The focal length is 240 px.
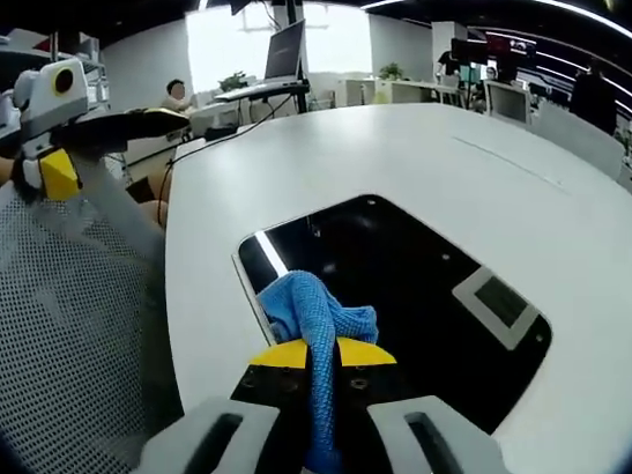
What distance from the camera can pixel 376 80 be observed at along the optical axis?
3.397 metres

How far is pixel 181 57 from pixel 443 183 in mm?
4903

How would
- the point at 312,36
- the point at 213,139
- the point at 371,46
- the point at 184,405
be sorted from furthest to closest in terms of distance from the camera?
the point at 371,46, the point at 312,36, the point at 213,139, the point at 184,405

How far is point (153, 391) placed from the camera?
4.65 inches

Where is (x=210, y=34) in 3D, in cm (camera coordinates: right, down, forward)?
(-191.1, -369.2, 294.2)

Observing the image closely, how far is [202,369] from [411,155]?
395mm

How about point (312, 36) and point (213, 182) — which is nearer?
point (213, 182)

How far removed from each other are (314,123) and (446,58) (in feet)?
15.628

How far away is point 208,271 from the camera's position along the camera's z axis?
0.189 meters

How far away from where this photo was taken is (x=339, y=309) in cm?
12.0

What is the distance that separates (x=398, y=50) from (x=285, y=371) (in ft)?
21.735

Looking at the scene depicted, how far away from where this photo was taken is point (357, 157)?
361 millimetres

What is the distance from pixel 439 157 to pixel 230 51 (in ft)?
15.528

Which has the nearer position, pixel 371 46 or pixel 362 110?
pixel 362 110

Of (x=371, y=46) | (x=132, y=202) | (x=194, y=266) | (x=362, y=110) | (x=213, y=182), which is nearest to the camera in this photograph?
(x=194, y=266)

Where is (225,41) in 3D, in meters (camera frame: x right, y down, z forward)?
(-1.643, -3.582, 3.131)

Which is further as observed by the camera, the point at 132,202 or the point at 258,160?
the point at 258,160

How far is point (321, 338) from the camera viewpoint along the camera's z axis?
0.099 m

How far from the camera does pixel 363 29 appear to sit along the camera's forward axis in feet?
12.861

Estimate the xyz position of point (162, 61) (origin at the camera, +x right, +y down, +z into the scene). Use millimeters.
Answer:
(-2785, -3155, 2857)

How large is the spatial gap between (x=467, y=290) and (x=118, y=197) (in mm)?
331

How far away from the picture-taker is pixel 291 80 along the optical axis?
0.721 m

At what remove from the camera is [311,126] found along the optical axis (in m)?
0.566
